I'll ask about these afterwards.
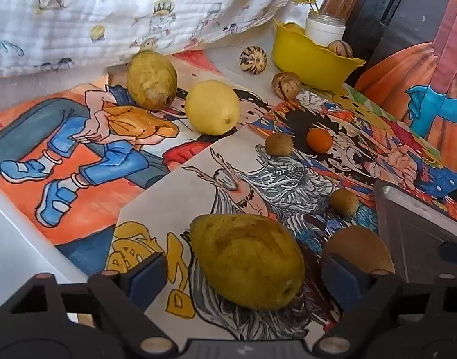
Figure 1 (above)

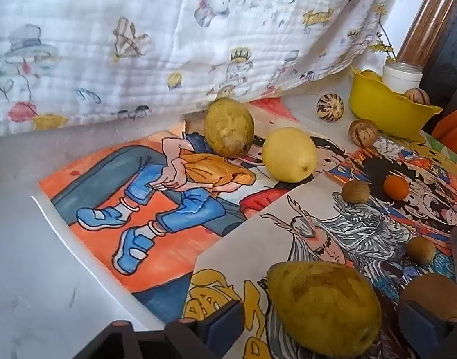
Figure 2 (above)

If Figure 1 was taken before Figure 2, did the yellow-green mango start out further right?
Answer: no
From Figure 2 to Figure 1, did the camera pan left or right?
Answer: right
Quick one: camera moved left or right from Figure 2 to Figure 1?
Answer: right
